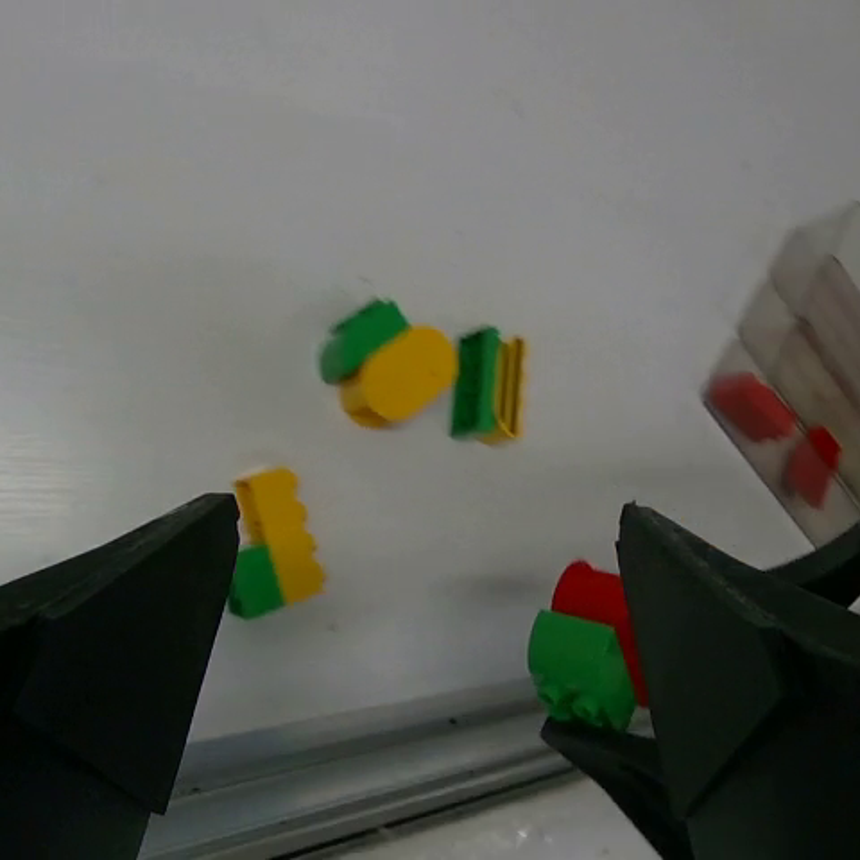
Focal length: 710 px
If a spotlight crossed the photo starting at the right edge, would it light the red lego at x=744, y=398 after or before lighting the centre?
=> before
Ranked by vertical place in the image, with rank 1 nearest the top edge, which of the red lego at x=744, y=398 or the green lego at x=577, y=663 has the higher-numbered rank?
=> the green lego
Which edge of the red lego at x=744, y=398, right or left as the camera sees it, should a person grab to hold it at the end farthest from the gripper?
=> right
Would a student be correct in claiming the camera is closer to the red lego at x=744, y=398 than to the green lego at x=577, y=663?
=> no
Would the green lego at x=577, y=663 need a longer hook than the green brick at x=473, y=402 to pull it in to the camera?
=> no
